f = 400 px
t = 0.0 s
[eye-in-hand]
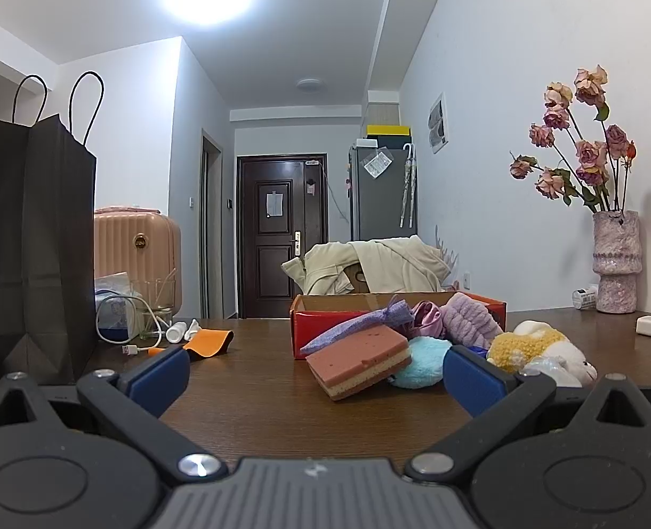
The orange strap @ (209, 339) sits 0.604 metres from the camera.
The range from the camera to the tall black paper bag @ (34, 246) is 0.380 metres.
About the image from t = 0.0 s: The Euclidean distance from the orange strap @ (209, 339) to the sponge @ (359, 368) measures 0.298 metres.
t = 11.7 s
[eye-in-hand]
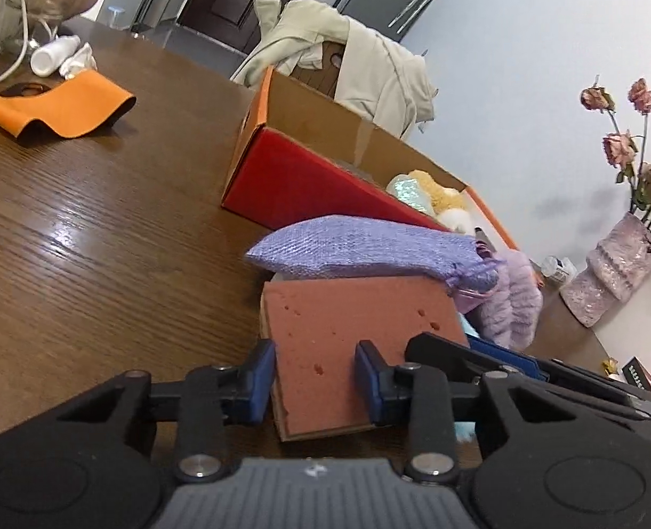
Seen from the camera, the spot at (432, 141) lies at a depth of 1.732 metres.
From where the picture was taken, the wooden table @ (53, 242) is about 0.174 metres away.
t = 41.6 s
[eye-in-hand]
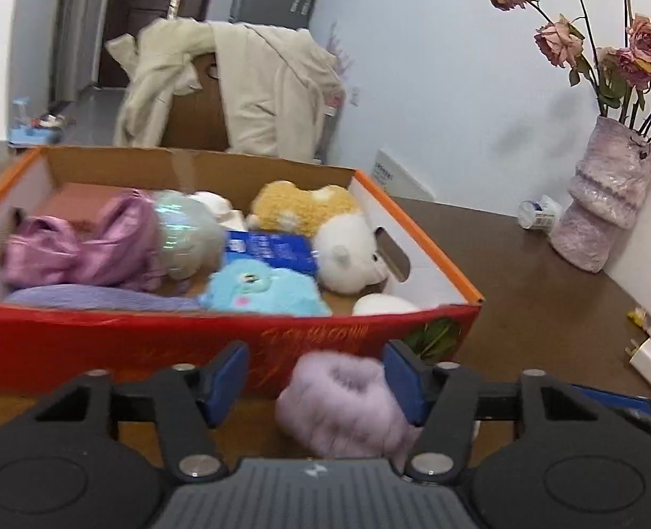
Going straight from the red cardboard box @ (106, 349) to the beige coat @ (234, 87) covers 0.861 metres.
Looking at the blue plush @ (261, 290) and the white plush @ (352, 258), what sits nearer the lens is the blue plush.
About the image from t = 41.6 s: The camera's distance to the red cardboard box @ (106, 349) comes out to 0.166 metres.
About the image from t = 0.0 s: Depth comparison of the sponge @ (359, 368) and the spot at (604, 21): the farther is the spot at (604, 21).
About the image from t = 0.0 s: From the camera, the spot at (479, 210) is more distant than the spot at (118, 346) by 1.324 metres.
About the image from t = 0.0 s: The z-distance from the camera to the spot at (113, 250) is 0.711 metres.
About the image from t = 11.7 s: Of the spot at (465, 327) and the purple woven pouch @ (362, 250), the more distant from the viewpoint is the spot at (465, 327).
